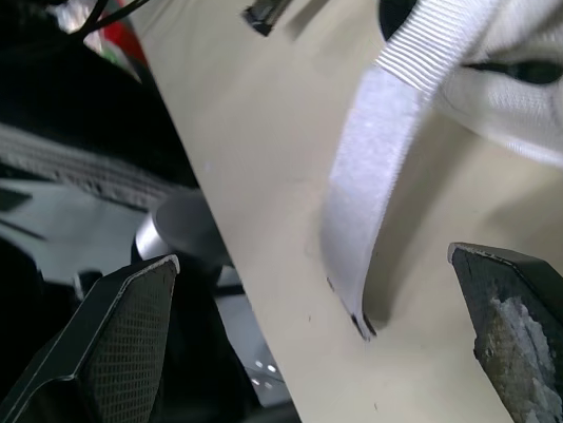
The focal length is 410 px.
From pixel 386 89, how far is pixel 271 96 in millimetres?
102

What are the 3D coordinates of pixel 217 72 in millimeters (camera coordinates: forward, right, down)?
(233, -36, -78)

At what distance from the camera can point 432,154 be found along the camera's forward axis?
0.138 m

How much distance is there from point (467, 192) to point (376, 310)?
4.8 cm

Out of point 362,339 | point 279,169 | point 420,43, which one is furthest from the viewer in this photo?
point 279,169

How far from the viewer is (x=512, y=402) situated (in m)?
0.075

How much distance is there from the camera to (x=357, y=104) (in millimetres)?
117

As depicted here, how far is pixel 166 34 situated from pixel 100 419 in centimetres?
26.7

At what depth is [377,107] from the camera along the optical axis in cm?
11.2

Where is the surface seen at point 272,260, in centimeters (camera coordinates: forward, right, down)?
(17.3, -0.4, 2.0)

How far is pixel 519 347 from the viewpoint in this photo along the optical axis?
7.4 centimetres

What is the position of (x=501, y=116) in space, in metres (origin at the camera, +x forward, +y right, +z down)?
(0.119, 0.064, -0.028)

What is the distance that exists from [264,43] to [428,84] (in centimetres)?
13.6

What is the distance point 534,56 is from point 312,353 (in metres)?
0.112

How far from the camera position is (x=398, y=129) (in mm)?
108

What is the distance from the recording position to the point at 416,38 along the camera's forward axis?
9.9 centimetres

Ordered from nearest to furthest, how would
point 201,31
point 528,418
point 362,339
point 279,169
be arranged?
point 528,418 → point 362,339 → point 279,169 → point 201,31

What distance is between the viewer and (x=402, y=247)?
0.448 feet

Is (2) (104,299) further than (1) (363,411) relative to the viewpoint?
No

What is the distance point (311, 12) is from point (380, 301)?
0.457ft

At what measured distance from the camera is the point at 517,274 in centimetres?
7.5

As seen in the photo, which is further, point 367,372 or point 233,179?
point 233,179
